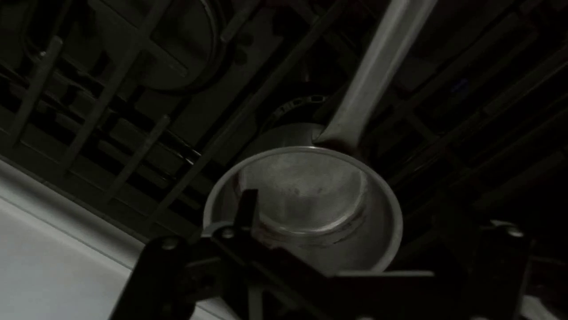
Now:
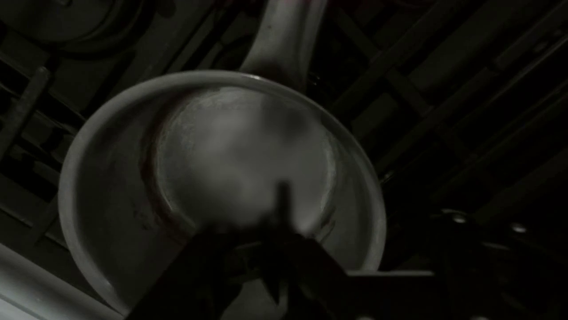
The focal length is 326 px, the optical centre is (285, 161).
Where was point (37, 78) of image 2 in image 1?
[161, 121]
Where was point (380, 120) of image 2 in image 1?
[399, 144]
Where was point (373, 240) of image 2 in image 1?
[395, 235]
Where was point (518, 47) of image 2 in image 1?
[500, 99]
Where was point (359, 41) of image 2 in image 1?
[387, 94]
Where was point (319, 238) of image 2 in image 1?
[355, 226]
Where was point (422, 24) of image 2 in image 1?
[432, 84]
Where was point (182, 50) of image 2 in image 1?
[261, 102]
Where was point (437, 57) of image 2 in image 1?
[442, 102]
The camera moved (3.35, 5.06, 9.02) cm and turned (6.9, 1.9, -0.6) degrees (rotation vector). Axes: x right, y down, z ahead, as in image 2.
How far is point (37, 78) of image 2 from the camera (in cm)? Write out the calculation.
Same point in image 1: (161, 121)
Lens distortion: small
Corrected for the turn = (161, 121) rotated by (-6.9, -1.9, 0.6) degrees = (150, 159)
Disparity in x = 150 − 37 = 113 px
Pixels from centre = 150 − 285 = -135 px
Depth = (focal length × move right − pixels from centre × move ahead) ÷ disparity = (326 × 3.35 − (-135) × 9.02) ÷ 113 = (1092.1 − (-1217.7)) ÷ 113 = 2309.8 ÷ 113 = 20.4 cm
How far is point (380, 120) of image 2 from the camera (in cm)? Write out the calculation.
Same point in image 1: (399, 144)
Lens distortion: small
Corrected for the turn = (399, 144) rotated by (-6.9, -1.9, 0.6) degrees = (387, 184)
Disparity in y = 184 − 120 = 64 px
Pixels from centre = 184 − 161 = 23 px
Depth = (focal length × move down − pixels from centre × move ahead) ÷ disparity = (326 × 5.06 − 23 × 9.02) ÷ 64 = (1649.56 − 207.46) ÷ 64 = 1442.1 ÷ 64 = 22.5 cm
